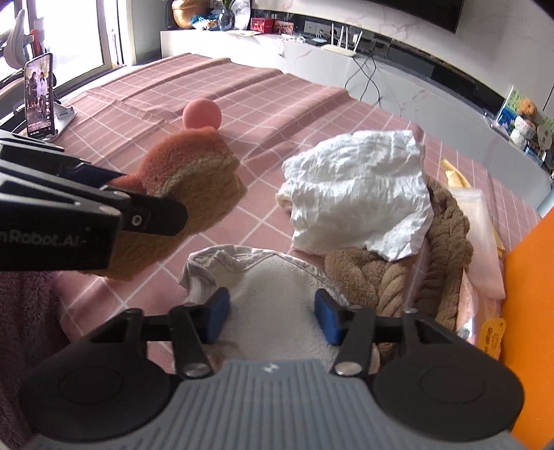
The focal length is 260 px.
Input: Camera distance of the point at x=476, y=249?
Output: Somewhere near 9.3 in.
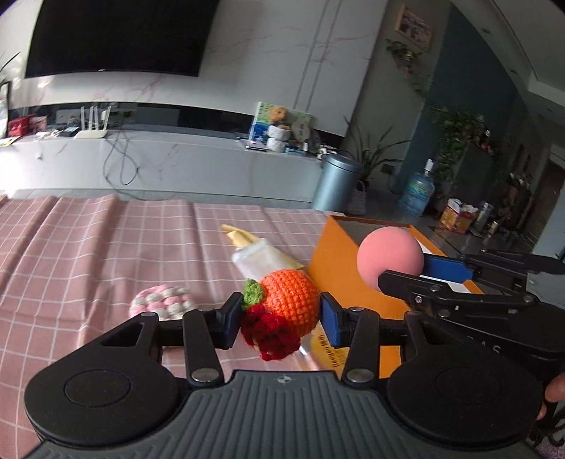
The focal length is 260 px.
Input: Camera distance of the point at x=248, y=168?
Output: Somewhere near 63.5 in.
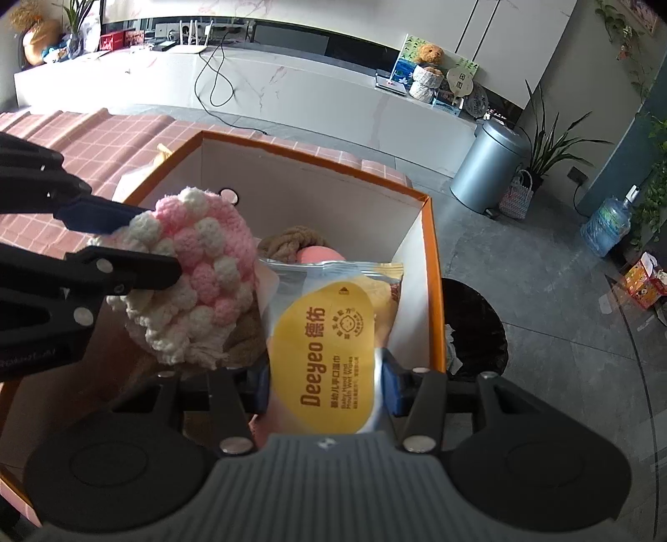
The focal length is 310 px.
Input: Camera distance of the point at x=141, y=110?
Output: Somewhere near 50.3 in.
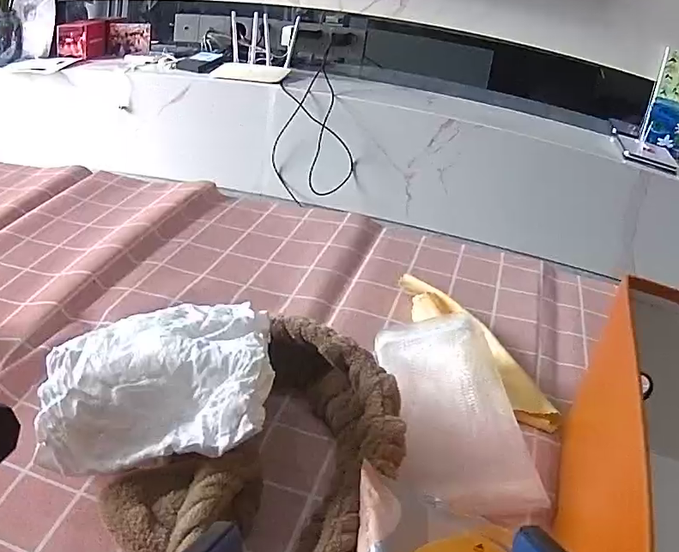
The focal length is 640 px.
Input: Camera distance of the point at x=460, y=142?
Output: Somewhere near 61.0 in.
